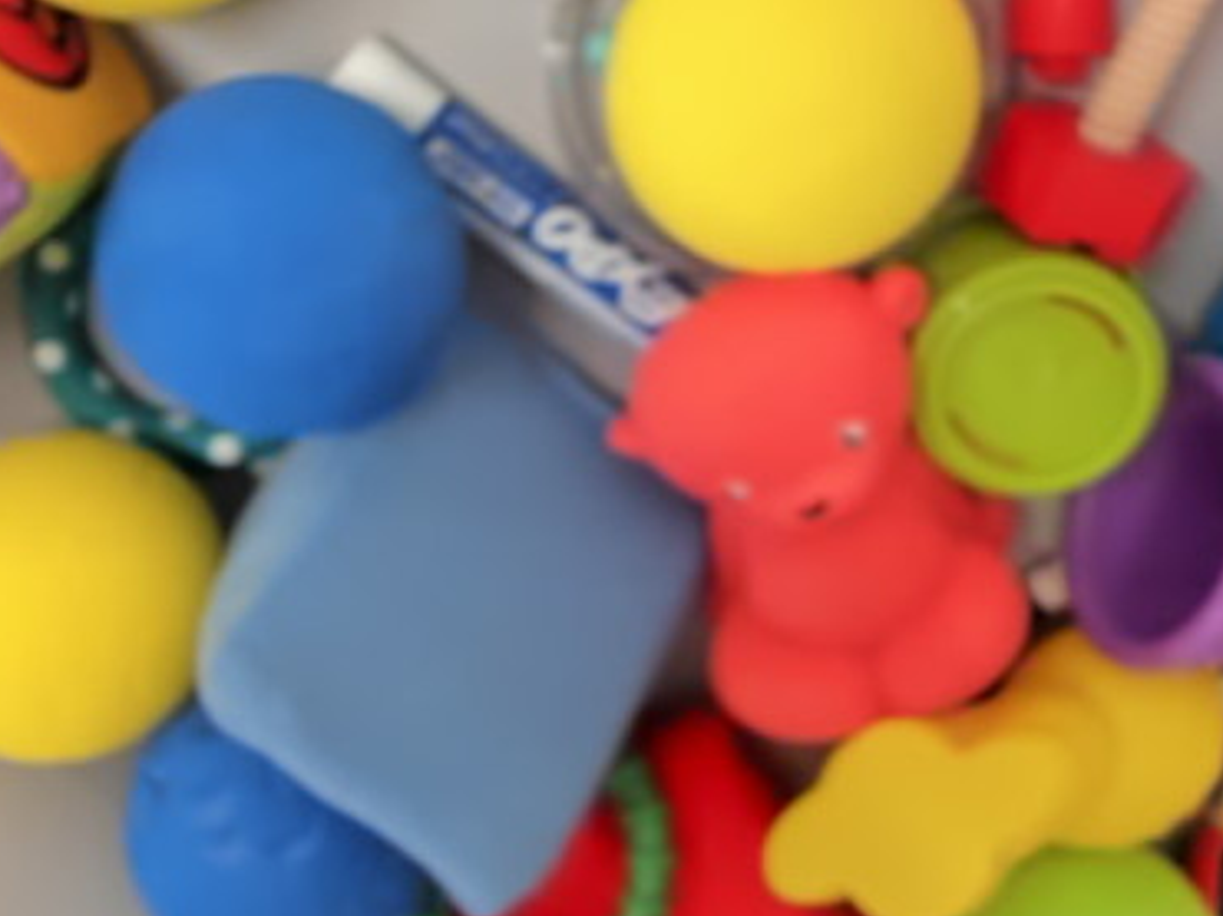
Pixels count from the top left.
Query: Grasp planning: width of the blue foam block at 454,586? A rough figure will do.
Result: 8 centimeters
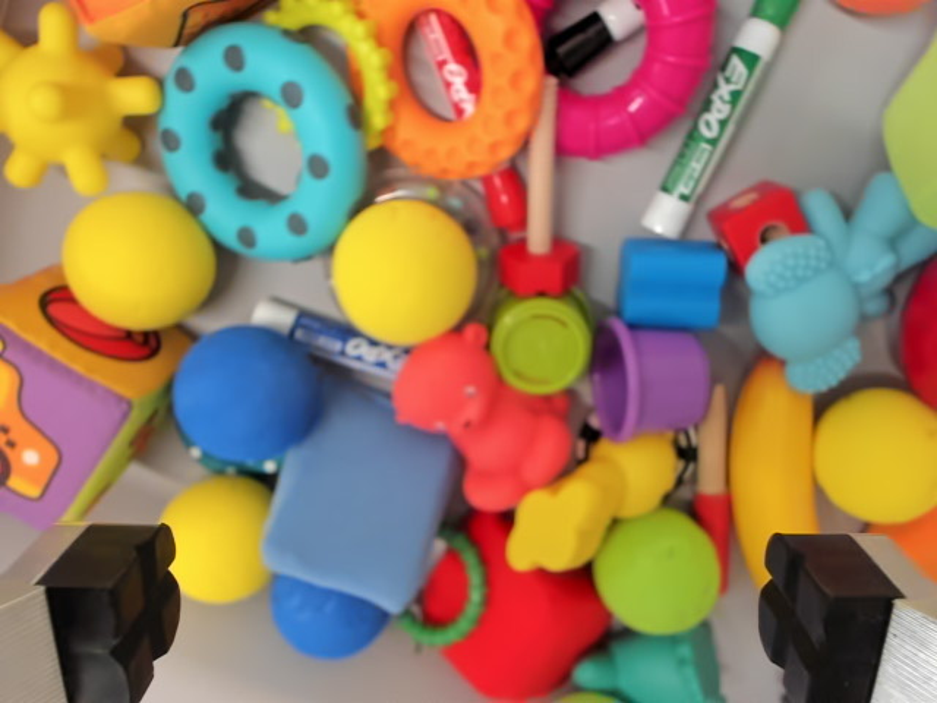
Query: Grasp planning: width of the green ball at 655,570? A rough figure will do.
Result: 6 centimeters
